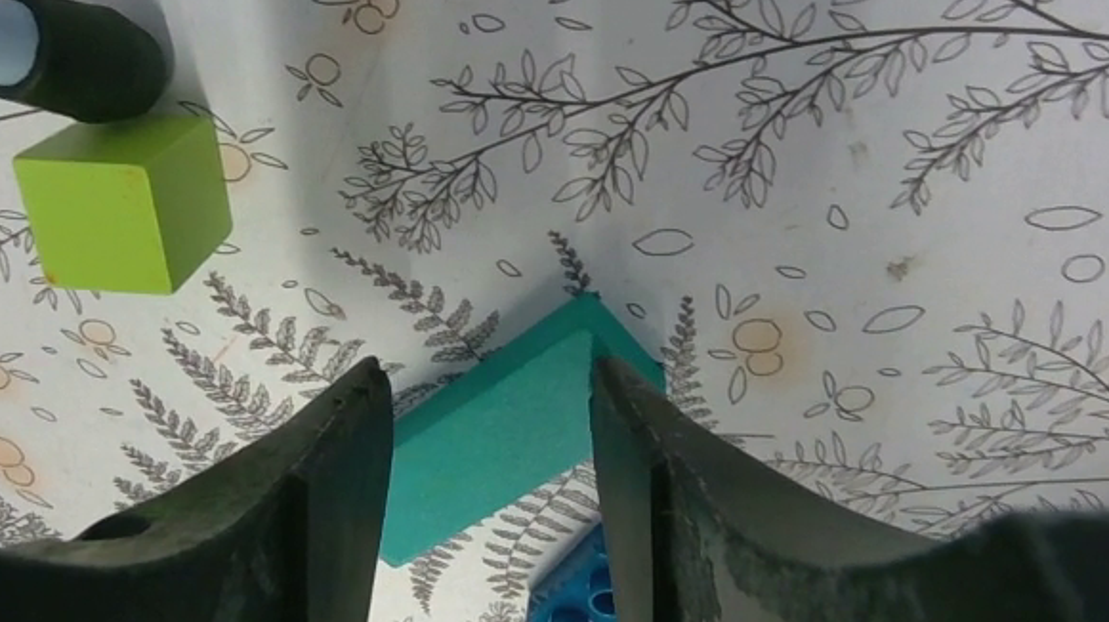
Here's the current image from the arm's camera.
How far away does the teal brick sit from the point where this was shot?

160 millimeters

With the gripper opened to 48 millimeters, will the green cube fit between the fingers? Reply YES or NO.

YES

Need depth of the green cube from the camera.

135 millimeters

